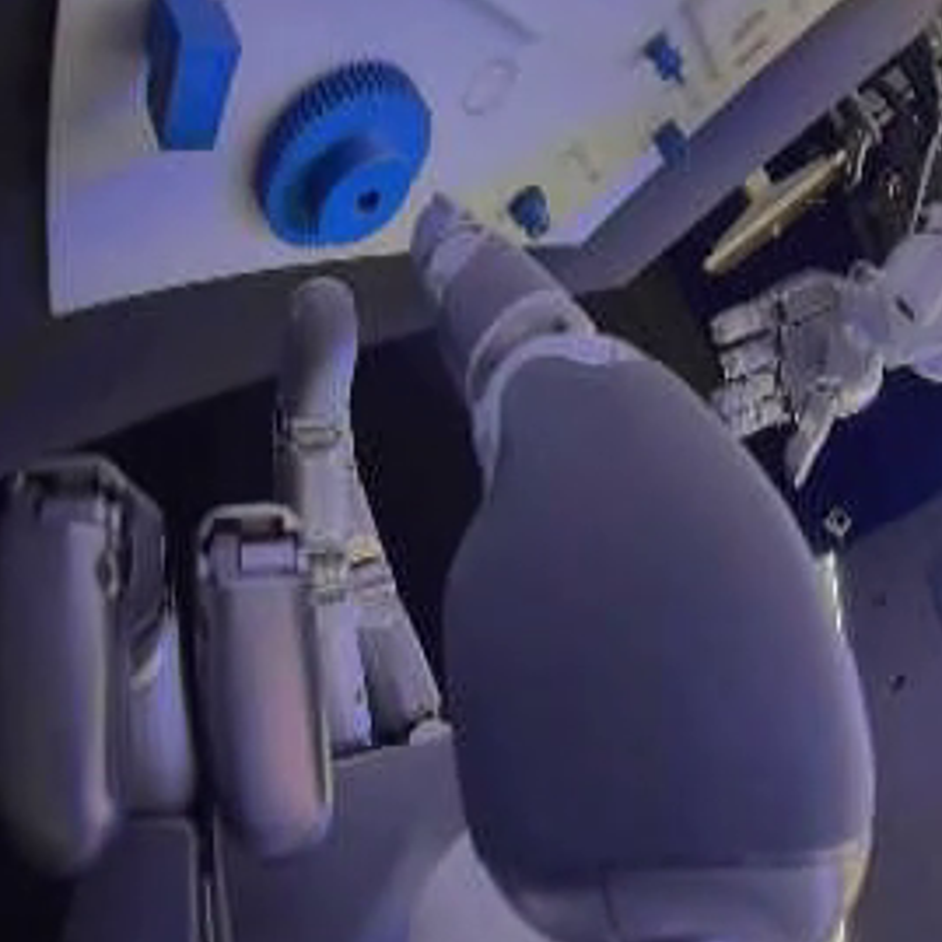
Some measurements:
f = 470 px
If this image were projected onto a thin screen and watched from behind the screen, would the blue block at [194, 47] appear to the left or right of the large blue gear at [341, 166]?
Right.

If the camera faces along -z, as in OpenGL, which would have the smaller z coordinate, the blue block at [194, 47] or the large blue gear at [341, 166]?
The large blue gear.

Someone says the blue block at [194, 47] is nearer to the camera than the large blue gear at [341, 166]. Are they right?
Yes.

